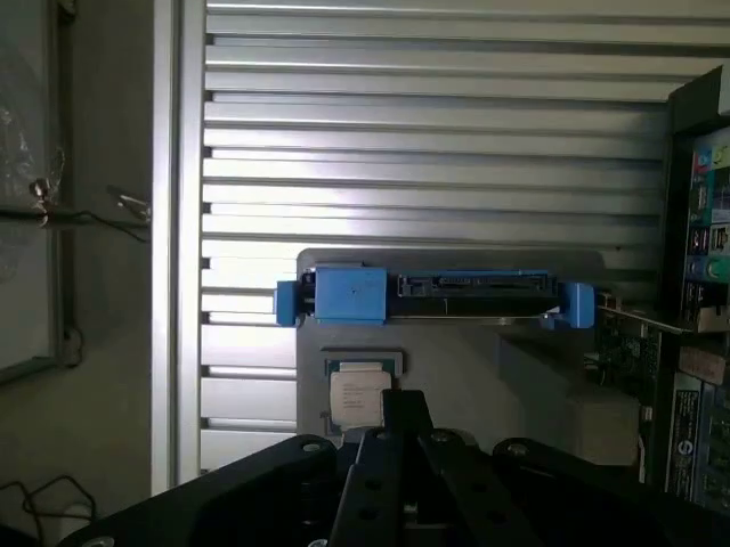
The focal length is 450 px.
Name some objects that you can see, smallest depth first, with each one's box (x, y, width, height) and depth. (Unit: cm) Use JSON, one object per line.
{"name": "computer motherboard", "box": [592, 310, 138, 205], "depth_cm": 30.5}
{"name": "gray metal plate", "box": [297, 250, 305, 200], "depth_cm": 31.8}

